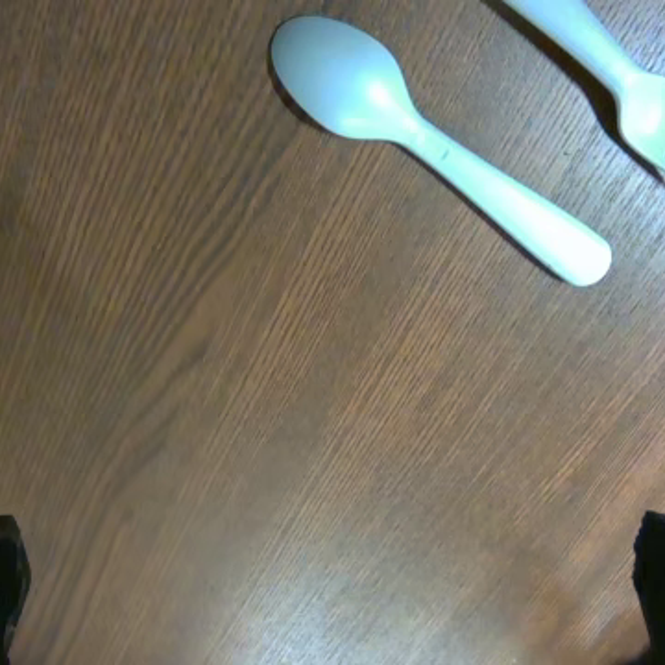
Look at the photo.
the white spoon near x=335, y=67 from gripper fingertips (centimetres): 17.0
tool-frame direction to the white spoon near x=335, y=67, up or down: up
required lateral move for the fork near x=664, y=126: right
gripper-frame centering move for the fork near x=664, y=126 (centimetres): 13.1 to the right, 4.8 up
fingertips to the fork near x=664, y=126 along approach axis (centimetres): 16.6
